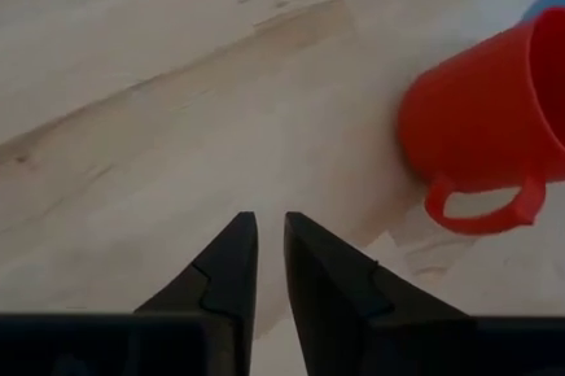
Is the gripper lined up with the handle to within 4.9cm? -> No.
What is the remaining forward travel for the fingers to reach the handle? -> 6.9cm from the fingertips.
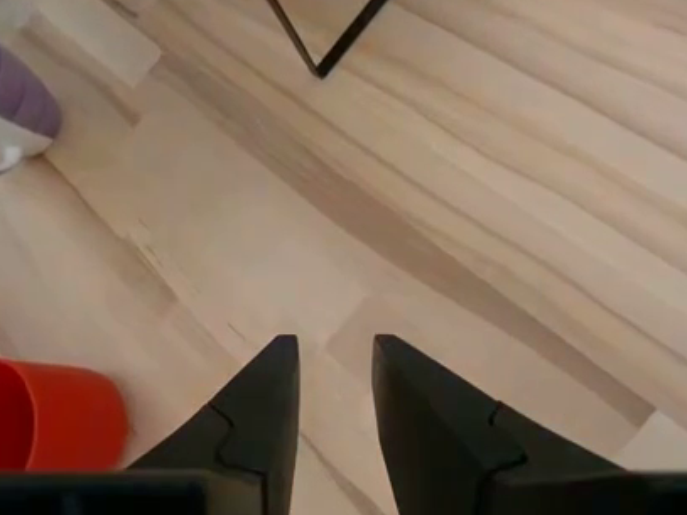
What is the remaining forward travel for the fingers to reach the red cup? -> 21.1cm from the fingertips.
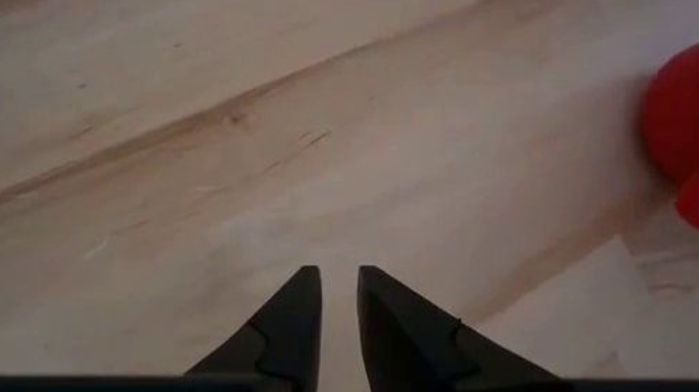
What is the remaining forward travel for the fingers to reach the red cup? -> 12.0cm from the fingertips.
